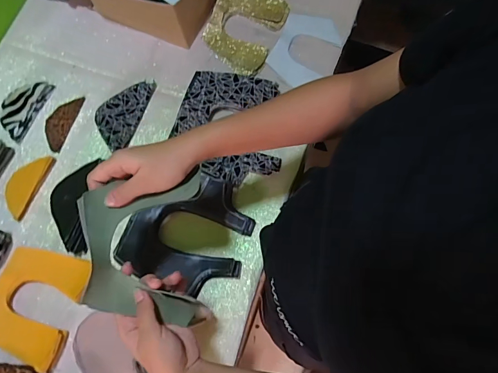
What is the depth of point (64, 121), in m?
0.620
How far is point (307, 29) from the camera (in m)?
0.670
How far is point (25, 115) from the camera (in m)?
0.611
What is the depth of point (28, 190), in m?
0.579
